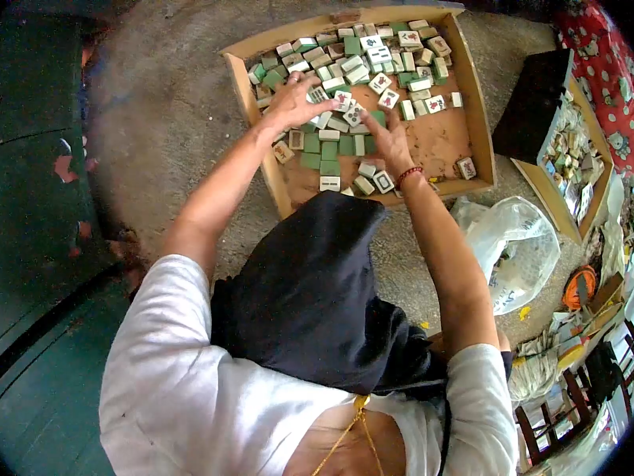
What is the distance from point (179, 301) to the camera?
0.576 feet

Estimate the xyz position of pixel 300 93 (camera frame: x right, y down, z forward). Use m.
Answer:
(-0.023, -0.229, 0.339)

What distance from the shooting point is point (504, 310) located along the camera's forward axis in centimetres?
38.5

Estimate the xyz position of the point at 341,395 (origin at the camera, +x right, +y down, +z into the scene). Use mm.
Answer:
(22, 134, 177)

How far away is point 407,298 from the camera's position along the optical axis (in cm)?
57.5

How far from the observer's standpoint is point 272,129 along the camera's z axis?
1.078ft

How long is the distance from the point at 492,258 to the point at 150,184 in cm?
82.6

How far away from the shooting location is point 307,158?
1.495 ft

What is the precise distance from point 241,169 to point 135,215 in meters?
0.574

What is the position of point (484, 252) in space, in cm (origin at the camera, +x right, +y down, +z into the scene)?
(28.3, 2.6, 34.1)

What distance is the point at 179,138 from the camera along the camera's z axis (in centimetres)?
51.0

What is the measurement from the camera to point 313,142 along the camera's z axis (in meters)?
0.448

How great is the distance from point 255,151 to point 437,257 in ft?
0.929

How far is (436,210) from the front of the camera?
11.86 inches

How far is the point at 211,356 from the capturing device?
0.497 feet
